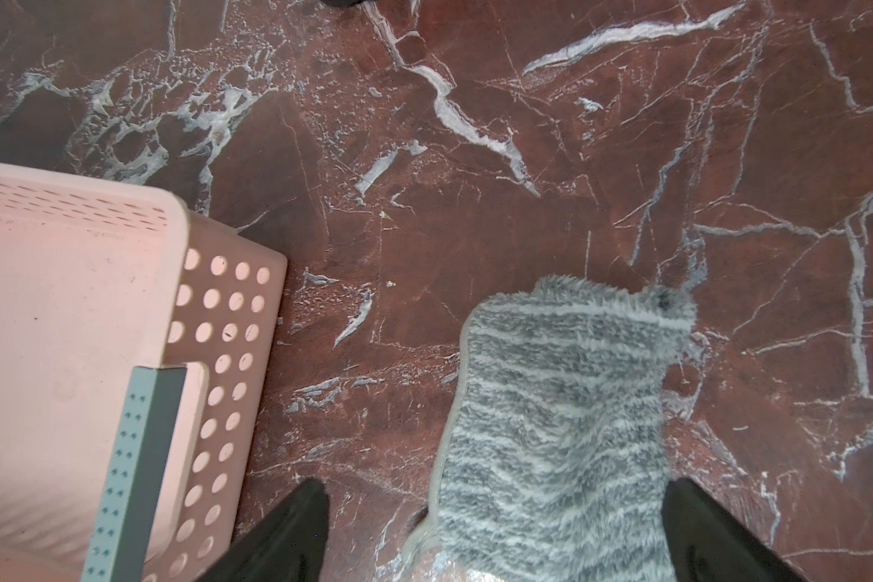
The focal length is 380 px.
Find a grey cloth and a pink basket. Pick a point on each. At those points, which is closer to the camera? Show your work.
Grey cloth: pixel (560, 418), depth ≈ 15.2 cm
Pink basket: pixel (222, 358), depth ≈ 18.6 cm
Comparison: 15.2 < 18.6
Closer to the camera: grey cloth
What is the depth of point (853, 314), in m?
0.192
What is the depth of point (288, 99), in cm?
25.0
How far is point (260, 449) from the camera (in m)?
0.220
